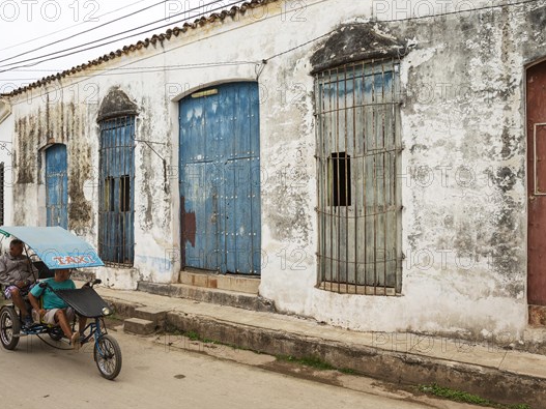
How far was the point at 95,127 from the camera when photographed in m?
9.91

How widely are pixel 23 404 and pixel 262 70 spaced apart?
16.4 feet

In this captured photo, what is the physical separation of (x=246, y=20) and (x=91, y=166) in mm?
4822

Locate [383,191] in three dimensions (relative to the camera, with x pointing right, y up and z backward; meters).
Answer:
(1.32, 0.16, -5.84)

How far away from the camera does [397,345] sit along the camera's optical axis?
17.3ft

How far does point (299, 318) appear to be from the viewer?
6449mm

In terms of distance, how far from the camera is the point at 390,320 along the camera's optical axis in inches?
222

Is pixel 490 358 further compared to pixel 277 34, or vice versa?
pixel 277 34

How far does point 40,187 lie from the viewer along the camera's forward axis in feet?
39.3

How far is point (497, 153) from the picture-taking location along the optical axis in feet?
16.4

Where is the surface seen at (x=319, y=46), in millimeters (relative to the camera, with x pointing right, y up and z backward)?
(599, 2038, -6296)

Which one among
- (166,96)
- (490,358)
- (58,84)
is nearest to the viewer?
(490,358)

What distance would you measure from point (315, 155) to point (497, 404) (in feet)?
11.3

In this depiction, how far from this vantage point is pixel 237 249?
7563mm

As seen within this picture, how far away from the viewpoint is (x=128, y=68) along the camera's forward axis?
359 inches

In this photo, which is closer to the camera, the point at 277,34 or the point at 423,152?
the point at 423,152

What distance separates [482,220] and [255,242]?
10.9 ft

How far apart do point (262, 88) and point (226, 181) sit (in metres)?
1.60

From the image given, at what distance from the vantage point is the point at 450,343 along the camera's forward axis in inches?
205

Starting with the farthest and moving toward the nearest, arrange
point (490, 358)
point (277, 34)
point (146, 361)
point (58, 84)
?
point (58, 84), point (277, 34), point (146, 361), point (490, 358)

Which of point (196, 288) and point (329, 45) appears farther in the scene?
point (196, 288)

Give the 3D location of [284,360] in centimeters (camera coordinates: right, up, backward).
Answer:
(13, -179, -561)

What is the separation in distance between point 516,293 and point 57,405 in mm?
4430
